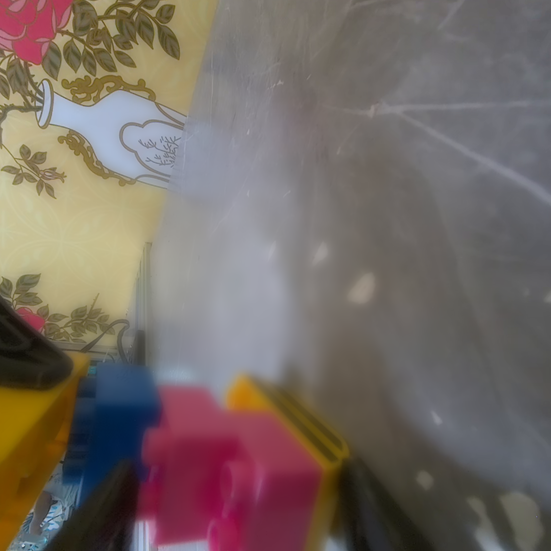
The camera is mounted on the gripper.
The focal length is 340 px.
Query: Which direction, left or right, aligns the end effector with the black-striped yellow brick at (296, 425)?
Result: Right.
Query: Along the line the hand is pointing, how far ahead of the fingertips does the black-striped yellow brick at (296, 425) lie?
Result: About 6 millimeters.
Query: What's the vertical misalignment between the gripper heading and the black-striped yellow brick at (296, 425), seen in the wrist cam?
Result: 13 millimeters up.
